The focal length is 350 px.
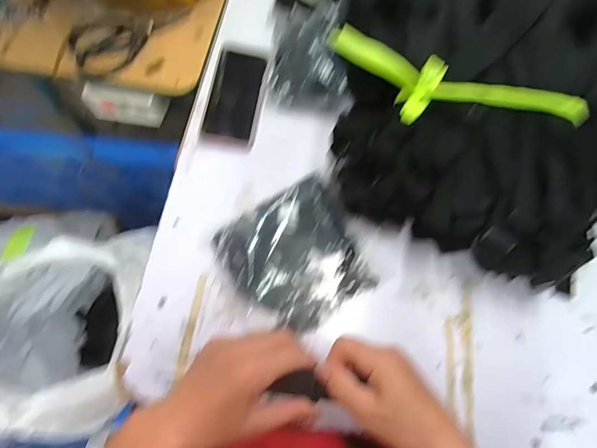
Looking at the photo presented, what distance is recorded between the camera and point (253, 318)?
43.2cm

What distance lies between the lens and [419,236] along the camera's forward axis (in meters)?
0.461

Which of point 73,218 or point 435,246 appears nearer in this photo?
point 435,246

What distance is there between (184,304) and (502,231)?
0.381m

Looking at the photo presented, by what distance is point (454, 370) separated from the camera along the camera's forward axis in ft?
1.351

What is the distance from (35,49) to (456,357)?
0.746 metres

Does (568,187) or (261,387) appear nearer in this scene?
(261,387)

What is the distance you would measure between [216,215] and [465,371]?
374mm

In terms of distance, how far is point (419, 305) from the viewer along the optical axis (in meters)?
0.441

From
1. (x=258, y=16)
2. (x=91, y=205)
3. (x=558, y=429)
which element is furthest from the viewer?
(x=91, y=205)

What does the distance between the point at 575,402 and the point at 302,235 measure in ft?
1.249

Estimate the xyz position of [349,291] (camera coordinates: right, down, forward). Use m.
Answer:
(0.067, 0.086, 0.449)

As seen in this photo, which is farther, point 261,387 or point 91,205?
point 91,205

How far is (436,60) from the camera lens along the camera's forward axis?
1.176 ft

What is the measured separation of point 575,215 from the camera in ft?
1.161

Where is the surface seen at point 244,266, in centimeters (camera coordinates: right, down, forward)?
(-6.5, 5.3, 44.3)

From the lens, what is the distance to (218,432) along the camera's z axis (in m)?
0.270

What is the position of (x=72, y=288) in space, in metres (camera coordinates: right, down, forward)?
(-0.440, 0.127, 0.739)

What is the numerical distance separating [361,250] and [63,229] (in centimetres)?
95.3

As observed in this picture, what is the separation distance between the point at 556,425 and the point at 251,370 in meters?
0.373

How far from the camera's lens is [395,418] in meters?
0.266

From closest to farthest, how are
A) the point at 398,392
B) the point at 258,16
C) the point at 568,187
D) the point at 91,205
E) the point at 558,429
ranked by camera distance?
the point at 398,392, the point at 568,187, the point at 558,429, the point at 258,16, the point at 91,205

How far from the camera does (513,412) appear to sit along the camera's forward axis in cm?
39.4
